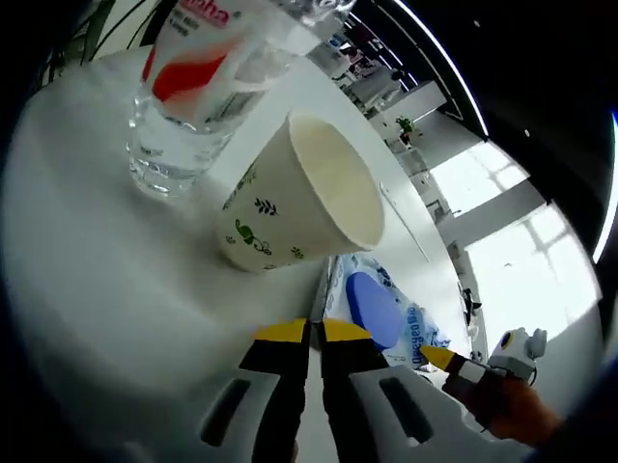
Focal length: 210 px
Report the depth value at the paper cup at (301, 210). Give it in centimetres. approx. 6.8 centimetres
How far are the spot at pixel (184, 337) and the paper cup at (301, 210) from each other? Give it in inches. approx. 3.4 inches
